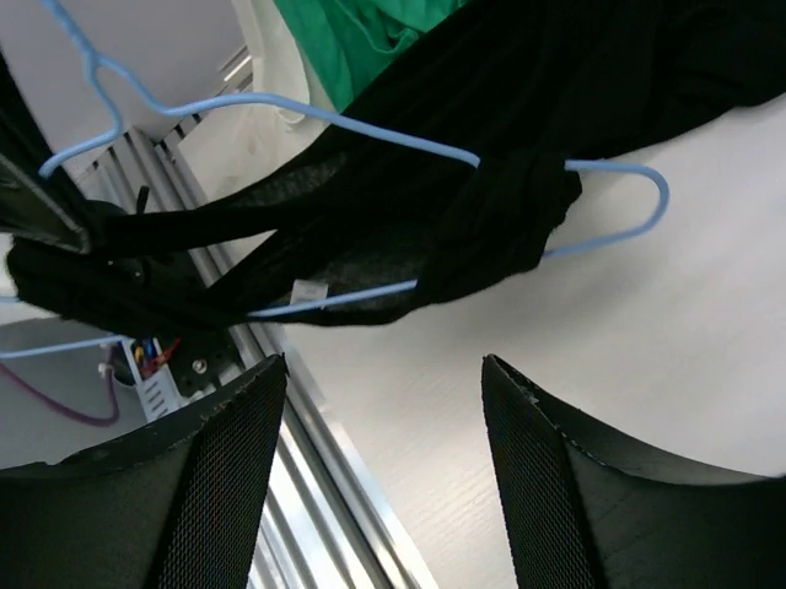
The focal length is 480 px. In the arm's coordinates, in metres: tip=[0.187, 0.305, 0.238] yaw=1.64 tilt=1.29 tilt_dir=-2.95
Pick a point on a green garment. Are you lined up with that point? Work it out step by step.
Green garment: at (350, 39)
Where the gripper would land if lowered vertically: (507, 439)
Error right in the image: about -0.065 m
Error up in the image: about 0.273 m
Image right, in the arm's axes = (cos(yaw), sin(yaw)) = (cos(1.64), sin(1.64)) = (-0.069, 0.998)
Image up, in the arm's axes = (-sin(yaw), cos(yaw)) = (-0.998, -0.069)
Move = error right * image right + error up * image up = -0.065 * (-0.069, 0.998) + 0.273 * (-0.998, -0.069) = (-0.268, -0.084) m
Target = tip + move = (0.187, 0.305) + (-0.268, -0.084) = (-0.081, 0.221) m
Length of the move = sqrt((-0.268)^2 + (-0.084)^2) = 0.281 m
Lined up (within 0.02 m)? 0.281 >= 0.02, so no
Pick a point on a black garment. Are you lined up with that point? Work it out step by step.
Black garment: at (531, 85)
Where the gripper would land if lowered vertically: (507, 439)
Error right in the image: about 0.054 m
Error up in the image: about 0.224 m
Image right, in the arm's axes = (cos(yaw), sin(yaw)) = (cos(1.64), sin(1.64)) = (-0.069, 0.998)
Image up, in the arm's axes = (-sin(yaw), cos(yaw)) = (-0.998, -0.069)
Move = error right * image right + error up * image up = 0.054 * (-0.069, 0.998) + 0.224 * (-0.998, -0.069) = (-0.227, 0.038) m
Target = tip + move = (0.187, 0.305) + (-0.227, 0.038) = (-0.040, 0.343) m
Length of the move = sqrt((-0.227)^2 + 0.038^2) = 0.230 m
Lined up (within 0.02 m)? 0.230 >= 0.02, so no
